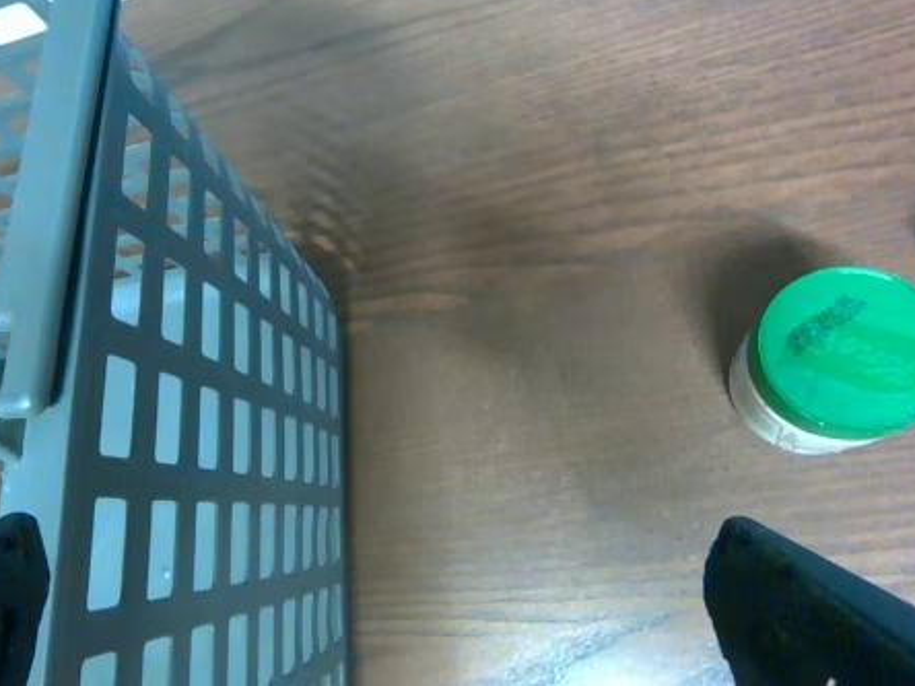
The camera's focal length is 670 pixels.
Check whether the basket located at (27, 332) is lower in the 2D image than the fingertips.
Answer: No.
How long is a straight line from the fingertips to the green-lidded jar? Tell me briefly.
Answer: Around 23.5 centimeters, I'd say.
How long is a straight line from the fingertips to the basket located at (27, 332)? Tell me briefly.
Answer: Around 8.0 centimeters, I'd say.
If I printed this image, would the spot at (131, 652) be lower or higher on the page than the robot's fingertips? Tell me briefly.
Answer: In the image, the spot at (131, 652) appears lower than the robot's fingertips.
